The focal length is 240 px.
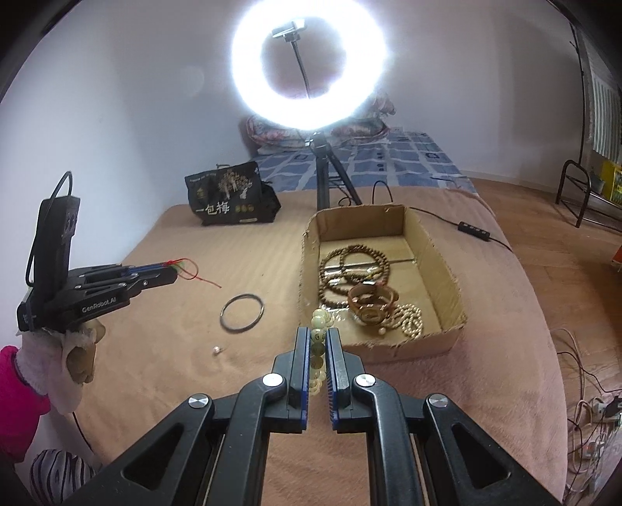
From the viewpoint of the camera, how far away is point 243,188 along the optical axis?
504 millimetres

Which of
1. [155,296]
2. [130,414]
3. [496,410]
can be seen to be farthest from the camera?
[155,296]

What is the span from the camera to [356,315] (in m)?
0.279

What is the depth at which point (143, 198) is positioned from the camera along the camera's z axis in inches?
24.34

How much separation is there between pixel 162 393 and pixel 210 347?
10.2cm

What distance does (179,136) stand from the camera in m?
0.710

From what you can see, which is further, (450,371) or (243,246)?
(243,246)

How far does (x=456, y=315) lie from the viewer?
0.719ft

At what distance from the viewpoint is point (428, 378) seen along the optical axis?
220 mm

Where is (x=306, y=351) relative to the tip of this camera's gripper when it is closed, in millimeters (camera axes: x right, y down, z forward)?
(-4, -2, -31)

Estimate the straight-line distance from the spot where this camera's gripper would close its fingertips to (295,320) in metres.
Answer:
0.190

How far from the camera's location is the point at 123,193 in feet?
1.764

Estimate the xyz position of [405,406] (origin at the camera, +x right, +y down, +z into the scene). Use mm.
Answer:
(30, 45, 65)

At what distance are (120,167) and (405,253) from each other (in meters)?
0.805

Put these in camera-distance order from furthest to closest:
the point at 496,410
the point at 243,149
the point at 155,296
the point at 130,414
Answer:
the point at 243,149 → the point at 155,296 → the point at 130,414 → the point at 496,410

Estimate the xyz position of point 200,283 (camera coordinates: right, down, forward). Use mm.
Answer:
(-209, 24, 411)

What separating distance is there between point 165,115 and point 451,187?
0.994 meters

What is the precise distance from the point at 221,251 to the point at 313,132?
30.4 cm

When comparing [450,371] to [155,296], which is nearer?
[450,371]

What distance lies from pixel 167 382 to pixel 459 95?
1.892 meters

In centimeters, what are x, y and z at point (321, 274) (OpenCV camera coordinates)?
(1.3, 0.6, 36.1)

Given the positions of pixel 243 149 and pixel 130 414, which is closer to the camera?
pixel 130 414

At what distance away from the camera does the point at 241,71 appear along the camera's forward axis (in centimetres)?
30.3

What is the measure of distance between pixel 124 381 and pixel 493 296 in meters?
0.585

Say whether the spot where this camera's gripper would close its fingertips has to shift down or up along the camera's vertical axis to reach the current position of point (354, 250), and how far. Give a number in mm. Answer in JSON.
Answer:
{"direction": "up", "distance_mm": 69}

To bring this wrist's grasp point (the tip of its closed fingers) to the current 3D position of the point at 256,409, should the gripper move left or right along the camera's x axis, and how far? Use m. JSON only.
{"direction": "left", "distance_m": 0.018}

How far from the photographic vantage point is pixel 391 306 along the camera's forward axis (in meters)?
0.272
